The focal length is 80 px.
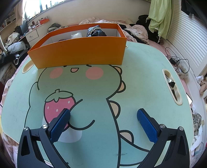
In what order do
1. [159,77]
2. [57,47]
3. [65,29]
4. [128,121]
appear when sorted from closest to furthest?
[128,121] → [57,47] → [159,77] → [65,29]

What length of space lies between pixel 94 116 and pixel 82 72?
0.085 meters

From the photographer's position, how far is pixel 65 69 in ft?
0.495

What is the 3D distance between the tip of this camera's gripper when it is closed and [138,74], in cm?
9.3

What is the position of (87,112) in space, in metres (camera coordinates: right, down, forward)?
(-0.020, 0.035, 0.103)

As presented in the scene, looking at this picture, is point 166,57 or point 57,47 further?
point 166,57

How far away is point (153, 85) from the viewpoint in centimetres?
12.7

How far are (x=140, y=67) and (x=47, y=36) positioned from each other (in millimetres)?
289

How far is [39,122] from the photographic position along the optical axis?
0.089 metres

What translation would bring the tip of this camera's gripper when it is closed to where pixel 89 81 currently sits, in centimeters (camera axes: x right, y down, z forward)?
(-2.3, -4.6, 0.4)

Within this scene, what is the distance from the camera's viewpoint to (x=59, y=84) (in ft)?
0.426

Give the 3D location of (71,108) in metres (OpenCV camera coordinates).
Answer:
(-0.046, 0.032, 0.106)

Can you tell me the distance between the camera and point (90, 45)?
11.6cm

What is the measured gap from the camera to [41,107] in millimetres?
103

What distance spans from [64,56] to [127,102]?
0.463 feet

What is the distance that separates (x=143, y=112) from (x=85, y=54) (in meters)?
0.130

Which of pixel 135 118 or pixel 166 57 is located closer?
pixel 135 118

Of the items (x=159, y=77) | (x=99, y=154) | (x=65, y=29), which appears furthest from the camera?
(x=65, y=29)

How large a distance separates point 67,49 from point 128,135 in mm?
167

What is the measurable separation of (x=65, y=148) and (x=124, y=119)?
0.300 ft

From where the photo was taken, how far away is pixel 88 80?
134mm

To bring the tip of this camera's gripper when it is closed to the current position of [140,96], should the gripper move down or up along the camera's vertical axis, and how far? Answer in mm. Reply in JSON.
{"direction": "up", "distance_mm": 20}

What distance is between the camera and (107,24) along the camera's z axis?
17.2 cm

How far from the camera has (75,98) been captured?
0.115 meters

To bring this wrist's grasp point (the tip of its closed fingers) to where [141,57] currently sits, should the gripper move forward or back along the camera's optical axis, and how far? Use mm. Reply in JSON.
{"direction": "forward", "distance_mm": 48}

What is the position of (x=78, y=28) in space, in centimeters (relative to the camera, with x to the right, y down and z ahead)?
(-7.3, -17.7, 18.3)
